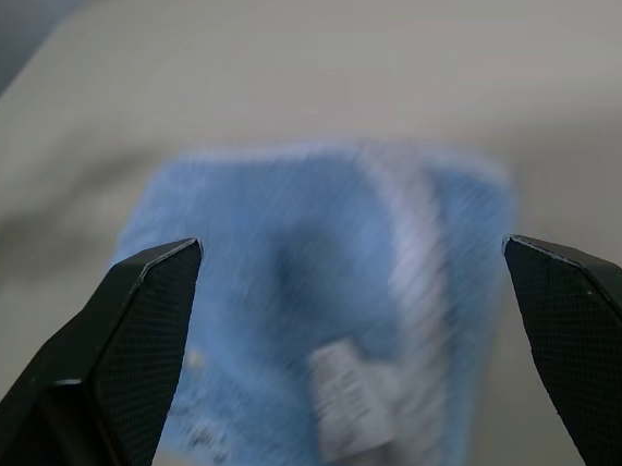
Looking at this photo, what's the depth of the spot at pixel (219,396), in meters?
The camera is 0.15 m from the spot at pixel (219,396).

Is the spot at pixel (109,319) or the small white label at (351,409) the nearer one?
The spot at pixel (109,319) is closer.

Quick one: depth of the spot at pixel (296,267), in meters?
Maybe 0.15 m.

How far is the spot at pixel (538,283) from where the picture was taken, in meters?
The depth is 0.09 m.

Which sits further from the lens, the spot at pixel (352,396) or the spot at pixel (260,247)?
The spot at pixel (260,247), it's more distant.

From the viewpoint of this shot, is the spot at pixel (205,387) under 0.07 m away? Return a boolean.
False

